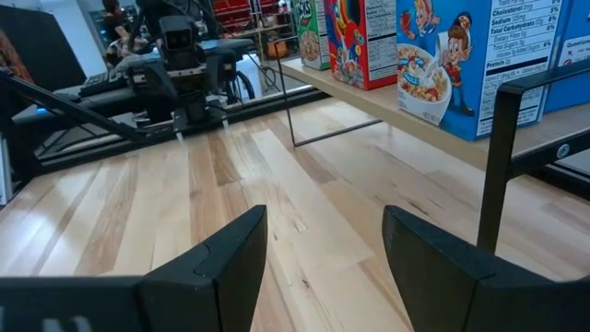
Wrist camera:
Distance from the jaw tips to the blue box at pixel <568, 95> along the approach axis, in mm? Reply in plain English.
Only counting the approach direction, the blue box at pixel <568, 95> is forward of the fingertip plane by 70 millimeters.
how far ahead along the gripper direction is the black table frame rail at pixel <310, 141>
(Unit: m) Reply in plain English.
The approach depth from the fingertips to the black table frame rail at pixel <310, 141> is about 0.413 meters.
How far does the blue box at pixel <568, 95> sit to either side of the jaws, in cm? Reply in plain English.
The off-center distance of the blue box at pixel <568, 95> from the gripper centerline is 13.8 centimeters right.
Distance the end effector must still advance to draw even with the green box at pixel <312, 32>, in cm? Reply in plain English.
In the gripper's forward direction, the gap from the tips to the green box at pixel <312, 32> measures 29.9 centimeters.
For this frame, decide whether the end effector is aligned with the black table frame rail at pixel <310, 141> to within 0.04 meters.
nope
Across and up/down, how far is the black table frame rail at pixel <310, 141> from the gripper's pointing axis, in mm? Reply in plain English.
In the gripper's own frame, pointing the fingers straight at the black table frame rail at pixel <310, 141> calls for a shift of 10 millimeters right and 85 millimeters down.
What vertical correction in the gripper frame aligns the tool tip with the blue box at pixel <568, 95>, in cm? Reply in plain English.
The gripper's vertical error to the blue box at pixel <568, 95>, expressed in its own frame, is 3.6 centimeters up.
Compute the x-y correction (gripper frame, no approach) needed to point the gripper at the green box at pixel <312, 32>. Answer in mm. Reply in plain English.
Aligning the claw with the green box at pixel <312, 32> in the gripper's own frame takes 6 millimeters right and 83 millimeters up.
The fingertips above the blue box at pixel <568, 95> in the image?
Nope.
